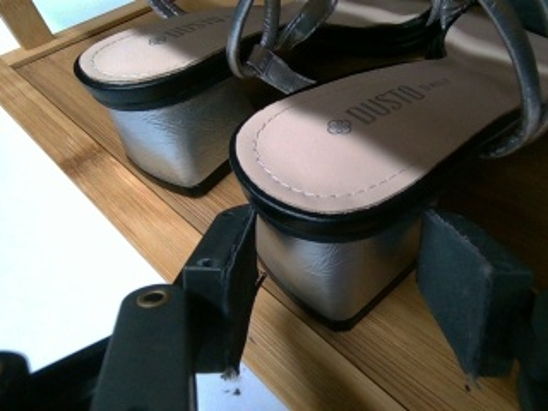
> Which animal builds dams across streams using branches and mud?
The beaver.
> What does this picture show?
It shows a pair of strappy sandals with silvery block heels on a wooden surface, with a dark gripper reaching around one heel.
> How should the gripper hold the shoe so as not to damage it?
Gently, by the block heel.
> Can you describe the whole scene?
Two open sandals with pale insoles and shiny metallic heels stand side by side on a slatted wooden surface. Dark gripper jaws are positioned on either side of the nearer heel. A bright white area is visible beyond the wood on the left.
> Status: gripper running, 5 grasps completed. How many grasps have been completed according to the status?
The status says 5 grasps have been completed.
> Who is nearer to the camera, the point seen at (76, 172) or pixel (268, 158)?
pixel (268, 158)
